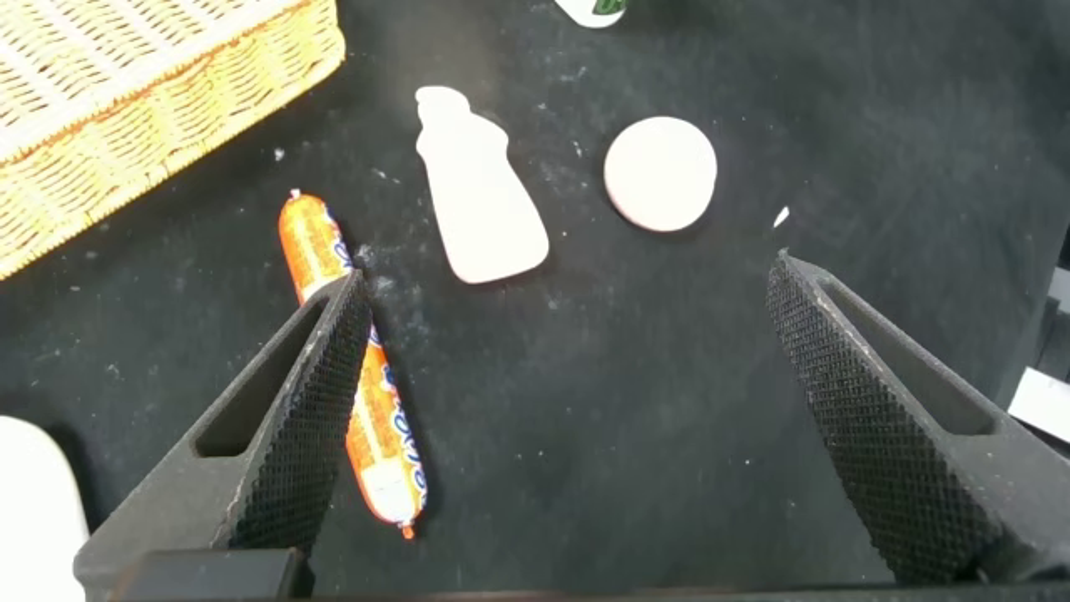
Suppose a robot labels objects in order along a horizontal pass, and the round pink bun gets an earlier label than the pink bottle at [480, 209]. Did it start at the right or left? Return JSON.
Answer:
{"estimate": "right"}
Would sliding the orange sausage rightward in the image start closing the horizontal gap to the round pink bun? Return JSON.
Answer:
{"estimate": "yes"}
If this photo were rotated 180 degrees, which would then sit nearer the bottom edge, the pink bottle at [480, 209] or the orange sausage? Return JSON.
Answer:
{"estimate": "the pink bottle"}
